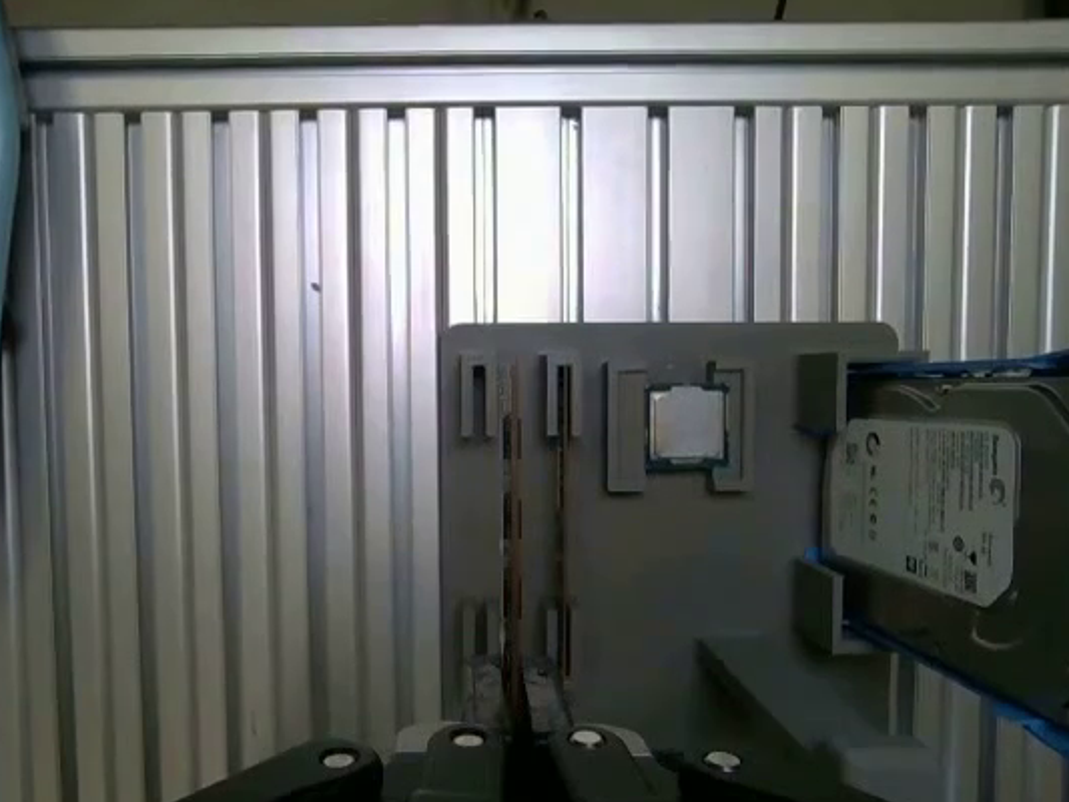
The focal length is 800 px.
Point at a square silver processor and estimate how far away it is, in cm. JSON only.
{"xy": [684, 416], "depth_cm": 34.4}
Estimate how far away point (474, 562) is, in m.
0.36
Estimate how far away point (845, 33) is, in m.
0.35
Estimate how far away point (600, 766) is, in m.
0.11
